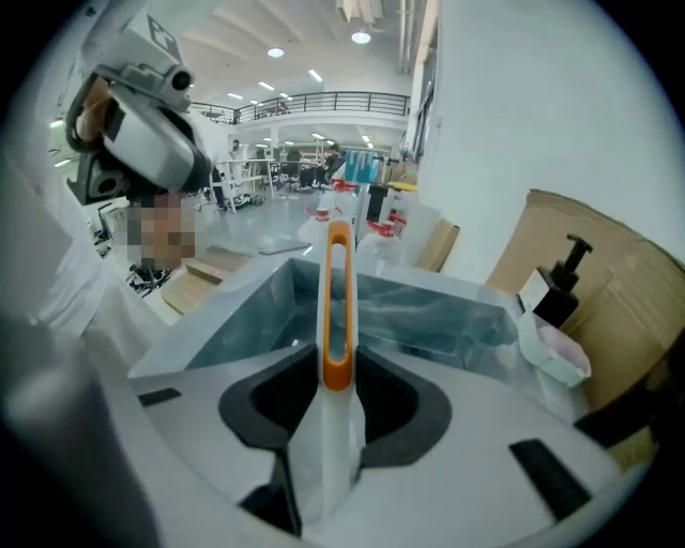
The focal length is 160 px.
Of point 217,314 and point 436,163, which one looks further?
point 436,163

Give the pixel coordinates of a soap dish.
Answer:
[551,353]

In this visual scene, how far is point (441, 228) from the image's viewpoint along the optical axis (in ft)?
2.575

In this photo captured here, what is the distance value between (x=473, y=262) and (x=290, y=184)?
4353 mm

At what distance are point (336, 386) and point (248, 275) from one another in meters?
0.163

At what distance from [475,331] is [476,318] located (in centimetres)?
3.3

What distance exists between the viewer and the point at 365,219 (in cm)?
113.1

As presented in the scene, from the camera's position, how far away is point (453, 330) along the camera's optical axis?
219mm

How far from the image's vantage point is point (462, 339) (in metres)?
0.225

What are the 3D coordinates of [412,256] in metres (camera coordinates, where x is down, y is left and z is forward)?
(-0.083, -0.472, 1.002)

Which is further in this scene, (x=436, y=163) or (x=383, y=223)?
(x=436, y=163)

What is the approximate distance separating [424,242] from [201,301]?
1057 millimetres

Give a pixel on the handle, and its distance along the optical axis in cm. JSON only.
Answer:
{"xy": [337, 305], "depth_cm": 25.6}

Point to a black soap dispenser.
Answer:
[563,278]

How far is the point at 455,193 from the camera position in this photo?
0.736 metres

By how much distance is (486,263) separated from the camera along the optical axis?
0.426 m

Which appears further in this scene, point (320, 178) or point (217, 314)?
point (320, 178)

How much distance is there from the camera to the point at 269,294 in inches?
7.72

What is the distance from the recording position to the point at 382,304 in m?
0.229

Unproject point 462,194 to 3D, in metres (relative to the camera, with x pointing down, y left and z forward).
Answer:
(-0.374, -0.611, 0.648)
